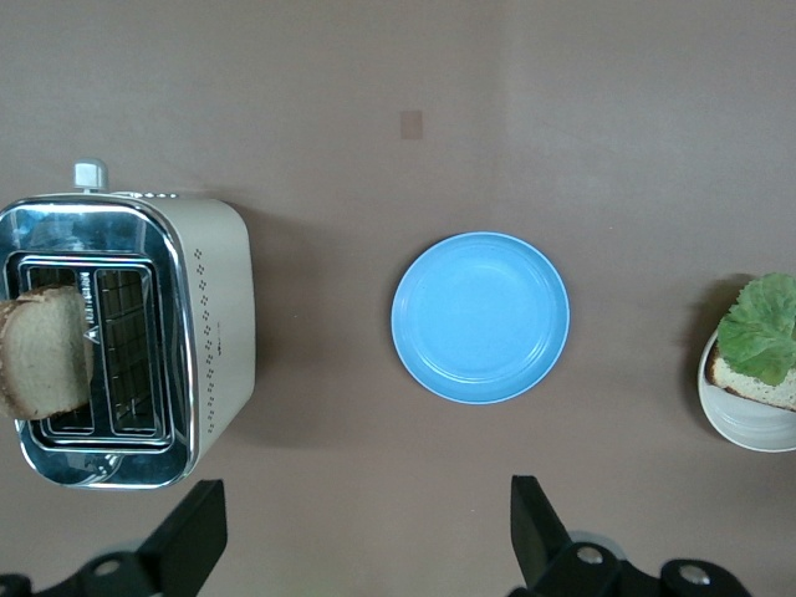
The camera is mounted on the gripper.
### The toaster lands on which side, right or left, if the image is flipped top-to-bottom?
Left

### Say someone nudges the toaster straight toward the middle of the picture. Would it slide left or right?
Right

